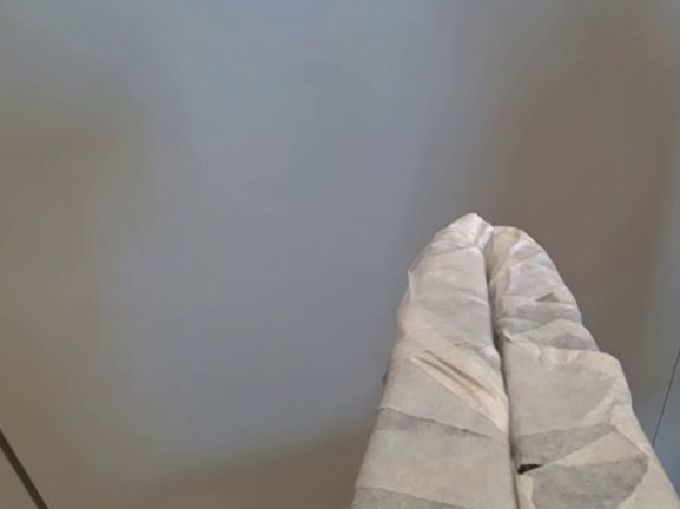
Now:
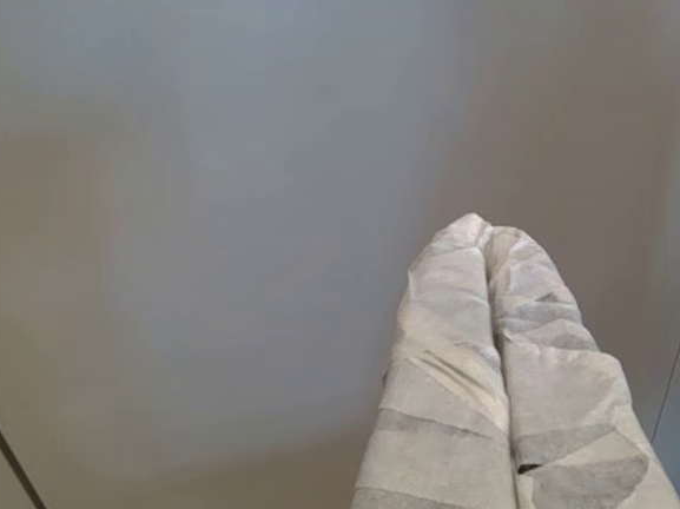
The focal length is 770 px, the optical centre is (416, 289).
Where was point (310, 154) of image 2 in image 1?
[298, 60]
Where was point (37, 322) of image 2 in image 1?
[0, 244]
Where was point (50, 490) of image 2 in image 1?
[21, 440]
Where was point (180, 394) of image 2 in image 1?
[161, 334]
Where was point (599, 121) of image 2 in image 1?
[611, 38]
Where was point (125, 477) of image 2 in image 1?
[103, 428]
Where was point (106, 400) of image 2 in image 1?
[80, 338]
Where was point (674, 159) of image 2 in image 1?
out of view
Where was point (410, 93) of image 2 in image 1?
out of view
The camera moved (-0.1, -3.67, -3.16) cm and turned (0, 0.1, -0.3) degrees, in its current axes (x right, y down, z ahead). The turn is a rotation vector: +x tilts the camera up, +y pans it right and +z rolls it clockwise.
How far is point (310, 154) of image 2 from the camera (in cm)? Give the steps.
Match in image 1: (298, 60)
Lens distortion: small
Corrected for the turn = (298, 60) rotated by (0, -0.1, 0.3) degrees = (298, 59)
Shift in y = 59 − 154 = -95 px
Pixels from centre = 59 − 289 = -230 px
Depth = (focal length × move down − pixels from centre × move ahead) / shift = (770 × (-3.67) − (-230) × (-3.16)) / (-95) = (-2825.9 − 726.8) / (-95) = -3552.7 / (-95) = 37.4 cm
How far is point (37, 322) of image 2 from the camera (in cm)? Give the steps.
Match in image 1: (0, 244)
Lens distortion: small
Corrected for the turn = (0, 244) rotated by (0, -0.1, 0.3) degrees = (-1, 242)
Shift in y = 242 − 322 = -80 px
Pixels from centre = 242 − 289 = -47 px
Depth = (focal length × move down − pixels from centre × move ahead) / shift = (770 × (-3.67) − (-47) × (-3.16)) / (-80) = (-2825.9 − 148.52) / (-80) = -2974.42 / (-80) = 37.2 cm
